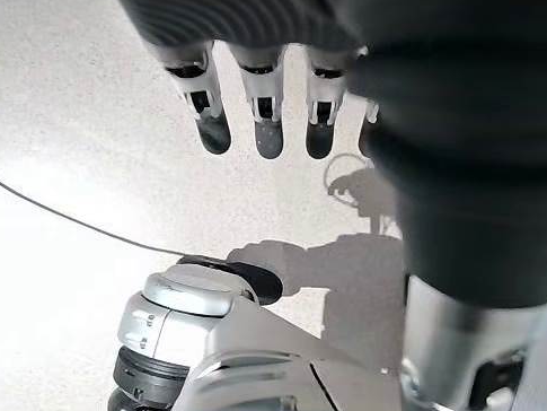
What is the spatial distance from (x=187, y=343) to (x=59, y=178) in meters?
0.367

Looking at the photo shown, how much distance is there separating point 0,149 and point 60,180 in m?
0.077

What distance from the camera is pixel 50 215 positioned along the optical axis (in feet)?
1.612

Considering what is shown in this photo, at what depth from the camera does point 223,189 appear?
1.797 feet

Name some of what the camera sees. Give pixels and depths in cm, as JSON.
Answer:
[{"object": "floor", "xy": [35, 120], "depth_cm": 50.0}]

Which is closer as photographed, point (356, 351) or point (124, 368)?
point (124, 368)

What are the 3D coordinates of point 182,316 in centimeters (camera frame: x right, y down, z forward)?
(-6.8, 8.4, 25.4)

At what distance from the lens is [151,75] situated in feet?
1.746

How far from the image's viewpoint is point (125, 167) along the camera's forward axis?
51.8cm

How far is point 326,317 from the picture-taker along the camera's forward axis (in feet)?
1.916

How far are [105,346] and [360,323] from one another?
1.339 ft

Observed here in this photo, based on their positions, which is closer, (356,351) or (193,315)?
(193,315)

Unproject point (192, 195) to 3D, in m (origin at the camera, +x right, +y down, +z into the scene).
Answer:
(-0.122, -0.012, 0.535)

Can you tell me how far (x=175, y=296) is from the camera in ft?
0.864

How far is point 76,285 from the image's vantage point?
1.600 feet

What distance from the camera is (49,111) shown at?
504 millimetres

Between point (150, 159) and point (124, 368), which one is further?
point (150, 159)

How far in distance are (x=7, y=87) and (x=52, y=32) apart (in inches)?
3.71
